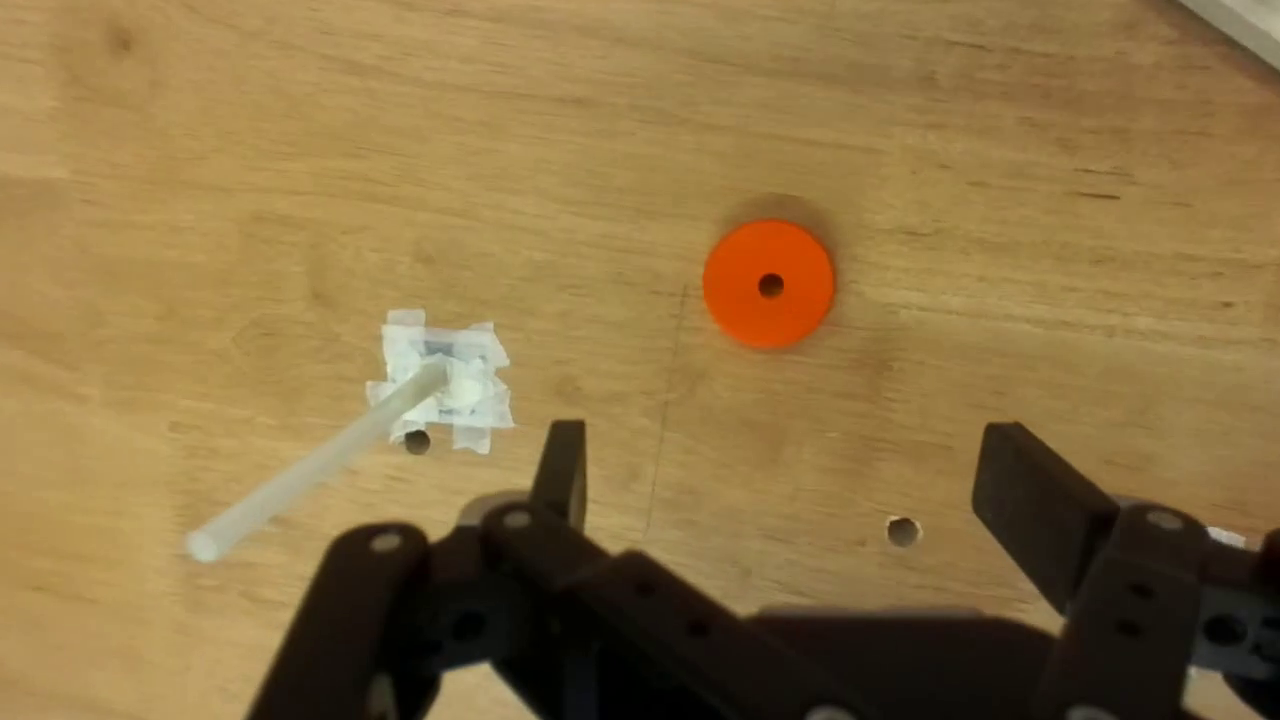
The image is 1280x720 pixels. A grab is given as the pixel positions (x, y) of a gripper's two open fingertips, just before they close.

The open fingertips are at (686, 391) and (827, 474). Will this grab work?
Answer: No

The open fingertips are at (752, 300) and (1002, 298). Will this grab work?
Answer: No

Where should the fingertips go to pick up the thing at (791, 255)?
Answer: [[673, 315], [865, 248]]

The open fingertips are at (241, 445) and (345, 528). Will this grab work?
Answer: Yes

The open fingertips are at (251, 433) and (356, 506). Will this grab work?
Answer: Yes

